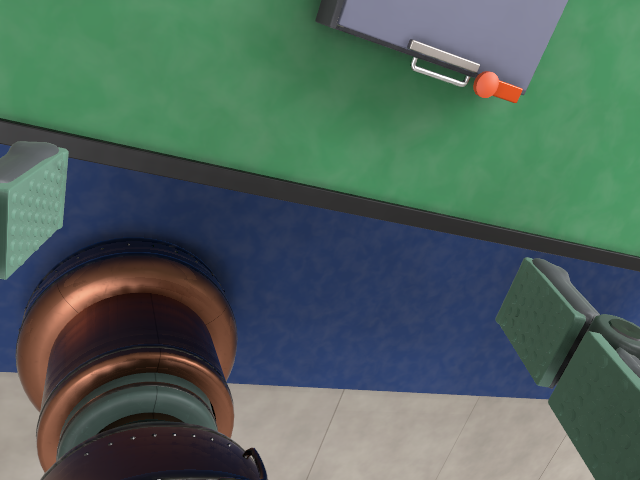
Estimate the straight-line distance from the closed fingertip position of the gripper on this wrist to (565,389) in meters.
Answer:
0.083

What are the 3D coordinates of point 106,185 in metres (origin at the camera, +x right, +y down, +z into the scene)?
(-0.517, -0.132, 1.350)

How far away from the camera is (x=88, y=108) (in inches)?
22.14

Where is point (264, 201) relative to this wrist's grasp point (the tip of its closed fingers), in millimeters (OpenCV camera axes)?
(-143, -104, 1331)

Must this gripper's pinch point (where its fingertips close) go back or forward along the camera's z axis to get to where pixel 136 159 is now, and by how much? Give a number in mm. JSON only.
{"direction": "forward", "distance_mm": 422}

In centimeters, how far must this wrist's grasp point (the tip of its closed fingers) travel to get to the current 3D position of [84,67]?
46.8

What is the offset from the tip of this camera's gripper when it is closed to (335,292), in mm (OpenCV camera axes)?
(54, 161, 1544)

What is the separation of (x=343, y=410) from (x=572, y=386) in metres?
1.918

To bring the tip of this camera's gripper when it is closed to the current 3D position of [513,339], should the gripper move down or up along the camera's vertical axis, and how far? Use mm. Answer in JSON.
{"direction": "down", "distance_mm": 30}

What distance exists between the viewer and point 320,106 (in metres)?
0.638

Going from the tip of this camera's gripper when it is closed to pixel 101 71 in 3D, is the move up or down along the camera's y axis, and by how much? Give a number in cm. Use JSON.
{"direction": "up", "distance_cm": 16.7}

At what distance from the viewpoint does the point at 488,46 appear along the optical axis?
60.9cm

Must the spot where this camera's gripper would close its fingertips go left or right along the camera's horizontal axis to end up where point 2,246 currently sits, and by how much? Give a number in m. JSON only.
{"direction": "left", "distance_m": 0.068}

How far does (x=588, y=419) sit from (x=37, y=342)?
1.330 meters

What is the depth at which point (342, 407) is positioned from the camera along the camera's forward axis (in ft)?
6.442

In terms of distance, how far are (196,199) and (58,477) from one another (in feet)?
2.621

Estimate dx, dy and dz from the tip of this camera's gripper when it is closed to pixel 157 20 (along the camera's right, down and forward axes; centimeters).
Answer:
(-15.3, -21.5, 37.6)

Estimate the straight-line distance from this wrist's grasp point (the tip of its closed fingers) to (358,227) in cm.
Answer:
146.9

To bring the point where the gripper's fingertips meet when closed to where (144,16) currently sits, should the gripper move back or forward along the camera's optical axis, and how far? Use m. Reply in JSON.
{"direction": "forward", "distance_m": 0.371}

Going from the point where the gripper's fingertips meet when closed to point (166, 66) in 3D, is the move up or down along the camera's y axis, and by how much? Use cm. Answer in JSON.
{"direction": "up", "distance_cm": 17.7}
